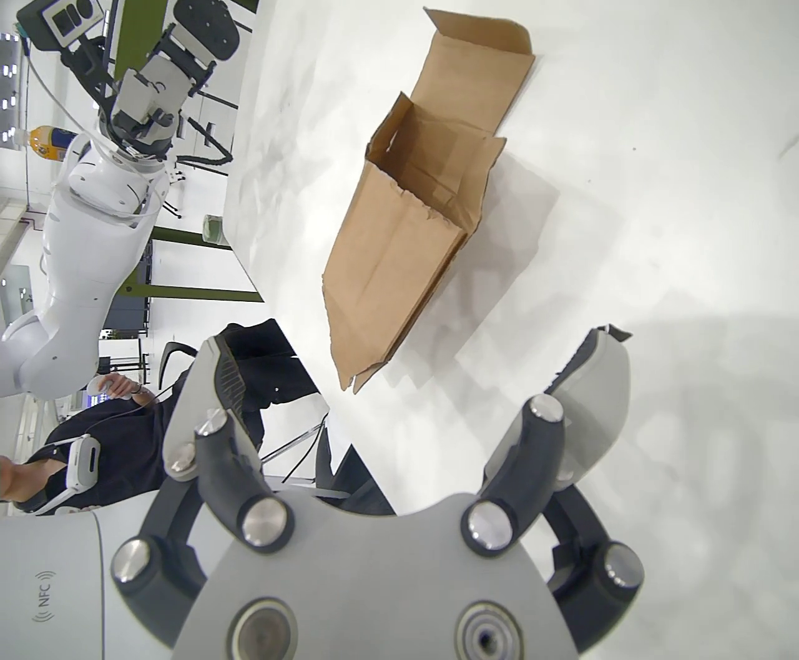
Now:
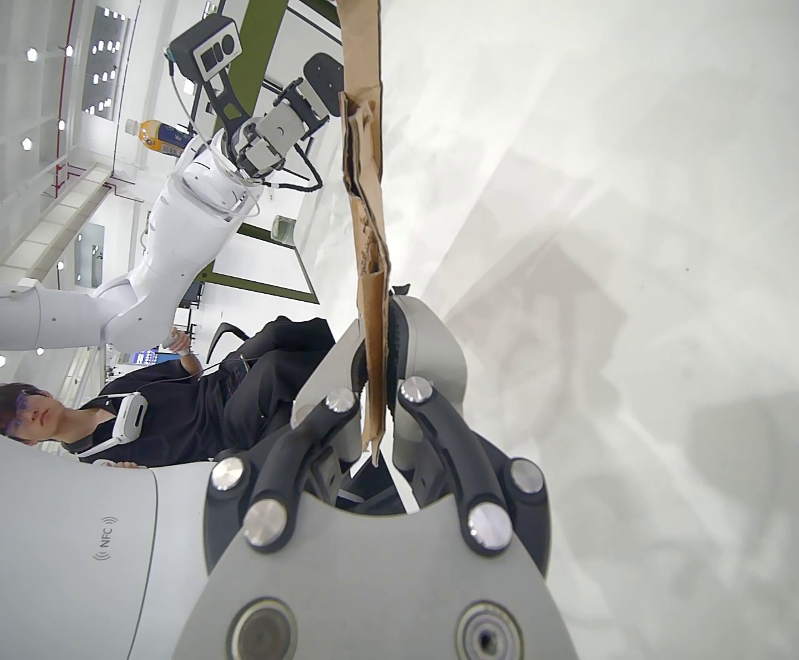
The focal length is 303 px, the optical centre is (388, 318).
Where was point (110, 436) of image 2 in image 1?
[64, 487]
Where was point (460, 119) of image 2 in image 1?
[371, 49]
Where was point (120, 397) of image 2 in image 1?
[67, 443]
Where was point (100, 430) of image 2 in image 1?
[53, 482]
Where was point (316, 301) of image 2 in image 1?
[261, 300]
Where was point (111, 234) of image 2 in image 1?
[37, 272]
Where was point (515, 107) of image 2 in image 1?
[426, 18]
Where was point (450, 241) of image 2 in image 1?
hidden
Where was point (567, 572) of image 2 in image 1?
hidden
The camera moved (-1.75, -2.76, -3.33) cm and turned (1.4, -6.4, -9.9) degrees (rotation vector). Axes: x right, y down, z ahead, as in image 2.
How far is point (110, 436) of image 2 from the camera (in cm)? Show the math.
Match in image 1: (64, 487)
Lens distortion: too large to triangulate
Estimated depth: about 89.8 cm
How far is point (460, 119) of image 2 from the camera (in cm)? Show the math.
Match in image 1: (371, 49)
Lens distortion: too large to triangulate
Estimated depth: about 28.0 cm
